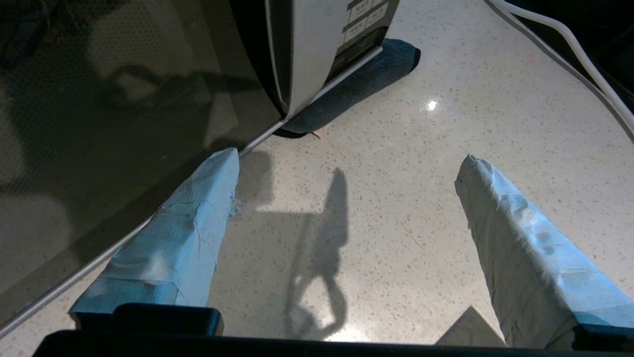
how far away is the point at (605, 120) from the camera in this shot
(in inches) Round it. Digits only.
13

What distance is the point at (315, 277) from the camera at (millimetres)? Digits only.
263

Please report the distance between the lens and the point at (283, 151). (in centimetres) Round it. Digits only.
29

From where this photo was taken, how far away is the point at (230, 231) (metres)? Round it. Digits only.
0.27

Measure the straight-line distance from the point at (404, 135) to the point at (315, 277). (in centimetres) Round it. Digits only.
16

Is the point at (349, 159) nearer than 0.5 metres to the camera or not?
Yes.

